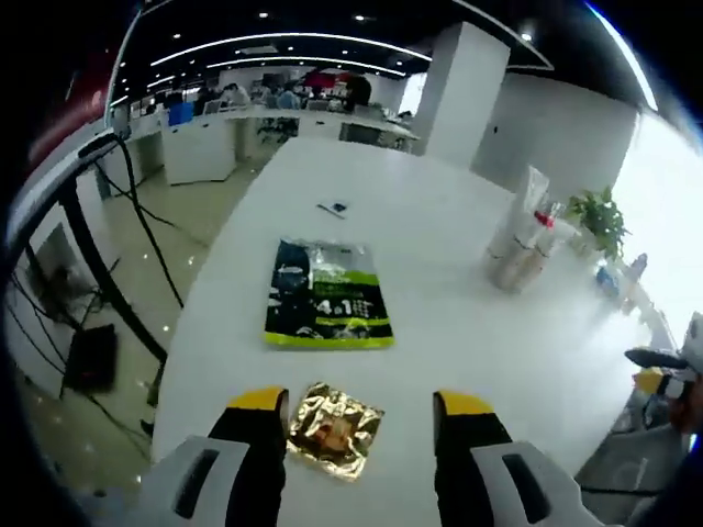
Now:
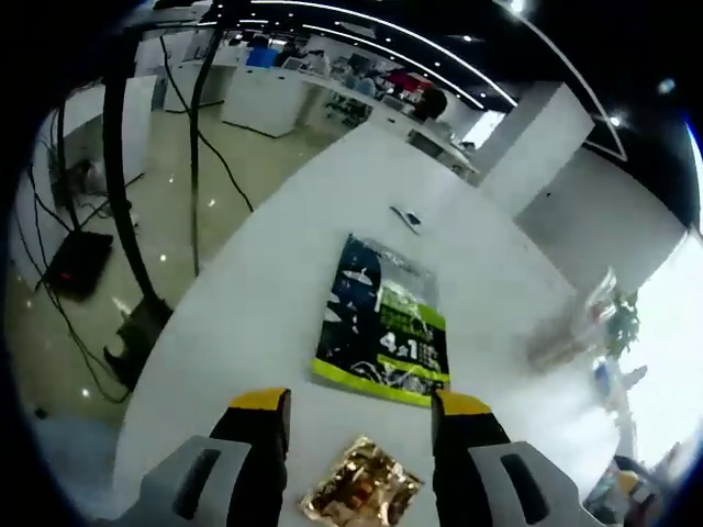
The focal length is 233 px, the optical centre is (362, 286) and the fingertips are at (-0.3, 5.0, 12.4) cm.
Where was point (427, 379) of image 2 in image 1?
[366, 326]
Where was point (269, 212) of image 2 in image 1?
[218, 249]
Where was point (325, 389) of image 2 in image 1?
[279, 352]
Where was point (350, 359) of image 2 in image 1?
[294, 327]
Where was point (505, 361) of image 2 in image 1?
[458, 290]
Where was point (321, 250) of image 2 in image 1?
[262, 259]
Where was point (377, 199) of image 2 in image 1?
[304, 202]
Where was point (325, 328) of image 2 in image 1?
[270, 311]
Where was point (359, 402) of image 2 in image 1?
[307, 355]
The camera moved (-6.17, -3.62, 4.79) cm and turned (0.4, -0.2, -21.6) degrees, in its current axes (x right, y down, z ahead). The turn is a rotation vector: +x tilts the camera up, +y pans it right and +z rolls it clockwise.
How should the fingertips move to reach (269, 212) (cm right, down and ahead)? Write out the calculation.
Same point in image 1: (218, 249)
Lens distortion: too large to triangulate
Depth ≈ 20.2 cm
Right of the camera ≈ -8.9 cm
Down from the camera ≈ -7.1 cm
Offset = (right, down, depth) − fingertips = (-8.9, -7.1, 20.2) − (-0.3, 5.0, 12.4) = (-8.6, -12.1, 7.8) cm
Between the fingers? no
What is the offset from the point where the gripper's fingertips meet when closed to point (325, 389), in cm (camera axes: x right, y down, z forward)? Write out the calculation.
Same point in image 1: (279, 352)
Lens distortion: small
Corrected for the turn = (279, 352) rotated by (-0.4, 0.2, 21.6) degrees = (261, 319)
Shift in y = 319 − 389 = -70 px
Pixels from centre = 319 − 286 = 33 px
Depth = (focal length × move down − pixels from centre × move ahead) / shift = (233 × (-3.62) − 33 × 4.79) / (-70) = (-843.46 − 158.07) / (-70) = -1001.53 / (-70) = 14.3 cm
Right of the camera ≈ -2.4 cm
Down from the camera ≈ 6.8 cm
Offset = (right, down, depth) − fingertips = (-2.4, 6.8, 14.3) − (-0.3, 5.0, 12.4) = (-2.1, 1.8, 1.9) cm
Between the fingers? no
